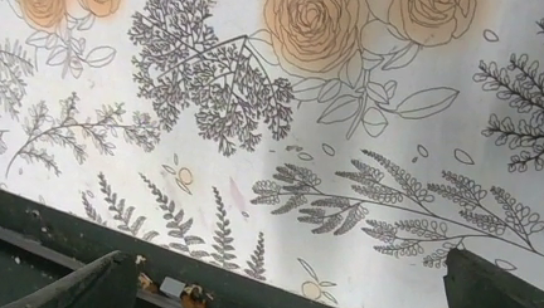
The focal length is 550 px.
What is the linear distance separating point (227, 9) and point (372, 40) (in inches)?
2.34

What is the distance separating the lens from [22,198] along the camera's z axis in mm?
321

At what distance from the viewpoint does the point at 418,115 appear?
0.571ft

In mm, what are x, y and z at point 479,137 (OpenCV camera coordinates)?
(63, -5, 165)

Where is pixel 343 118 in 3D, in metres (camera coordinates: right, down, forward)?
(0.025, -0.012, 0.190)

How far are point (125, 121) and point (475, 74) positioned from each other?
0.15 metres

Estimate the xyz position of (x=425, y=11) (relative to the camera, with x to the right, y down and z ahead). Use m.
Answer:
(0.047, -0.043, 0.167)

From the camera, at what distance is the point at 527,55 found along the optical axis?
0.15m

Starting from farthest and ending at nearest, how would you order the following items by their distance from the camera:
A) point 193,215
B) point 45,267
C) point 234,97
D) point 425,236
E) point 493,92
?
point 45,267 > point 193,215 > point 234,97 > point 425,236 > point 493,92

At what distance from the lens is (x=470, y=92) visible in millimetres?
164

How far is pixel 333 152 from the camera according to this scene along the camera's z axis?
195 mm

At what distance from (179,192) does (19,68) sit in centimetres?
11.8

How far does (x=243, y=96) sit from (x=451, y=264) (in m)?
0.10

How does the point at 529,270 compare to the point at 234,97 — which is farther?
the point at 234,97

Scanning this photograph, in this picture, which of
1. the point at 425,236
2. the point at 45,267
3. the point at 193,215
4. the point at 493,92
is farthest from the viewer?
the point at 45,267

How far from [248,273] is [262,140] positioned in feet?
0.19

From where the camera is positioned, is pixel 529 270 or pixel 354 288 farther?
pixel 354 288

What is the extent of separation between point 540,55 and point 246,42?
3.99 inches

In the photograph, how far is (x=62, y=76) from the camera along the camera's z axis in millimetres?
270

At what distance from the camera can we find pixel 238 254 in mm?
230

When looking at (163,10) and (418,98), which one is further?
(163,10)

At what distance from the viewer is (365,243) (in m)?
0.19

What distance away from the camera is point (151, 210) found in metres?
0.25
